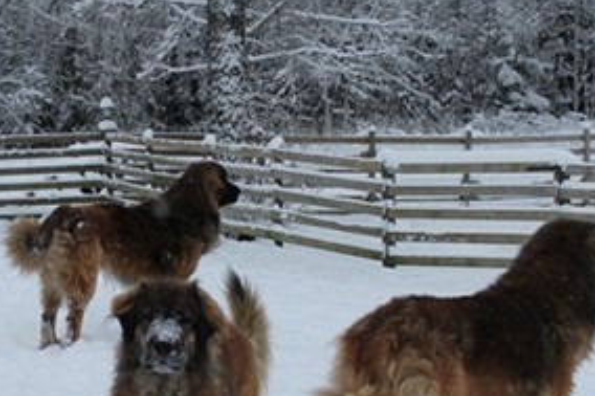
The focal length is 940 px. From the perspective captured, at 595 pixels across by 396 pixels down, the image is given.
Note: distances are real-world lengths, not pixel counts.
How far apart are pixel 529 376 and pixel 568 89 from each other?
38.3 meters

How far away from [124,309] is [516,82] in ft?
118

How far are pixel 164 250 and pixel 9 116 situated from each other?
72.2ft

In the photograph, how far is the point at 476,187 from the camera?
1202 centimetres

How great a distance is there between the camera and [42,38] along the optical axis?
29820 millimetres

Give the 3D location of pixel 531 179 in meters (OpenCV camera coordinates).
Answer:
(4.99, -0.39, 21.71)

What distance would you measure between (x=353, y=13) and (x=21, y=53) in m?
10.8

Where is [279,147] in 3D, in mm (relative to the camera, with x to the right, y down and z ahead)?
(-286, -747, 14270)

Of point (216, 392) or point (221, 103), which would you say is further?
point (221, 103)

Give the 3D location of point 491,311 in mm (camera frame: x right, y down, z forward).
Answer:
(909, 544, 4713)

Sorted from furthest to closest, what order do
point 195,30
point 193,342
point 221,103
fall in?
1. point 195,30
2. point 221,103
3. point 193,342

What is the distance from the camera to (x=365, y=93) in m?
29.5

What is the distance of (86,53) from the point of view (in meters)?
30.3

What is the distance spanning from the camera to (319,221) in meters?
13.4

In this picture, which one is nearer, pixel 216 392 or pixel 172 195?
pixel 216 392

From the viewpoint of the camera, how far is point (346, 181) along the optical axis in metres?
12.4

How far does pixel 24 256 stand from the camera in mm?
7784

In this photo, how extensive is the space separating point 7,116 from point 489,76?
1920 centimetres

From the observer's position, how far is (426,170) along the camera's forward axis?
39.8 ft

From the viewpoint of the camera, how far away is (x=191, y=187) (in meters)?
8.92

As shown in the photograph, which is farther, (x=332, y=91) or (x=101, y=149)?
(x=332, y=91)

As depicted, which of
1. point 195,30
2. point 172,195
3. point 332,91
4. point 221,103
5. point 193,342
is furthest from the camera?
point 332,91

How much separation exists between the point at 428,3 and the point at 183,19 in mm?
18764
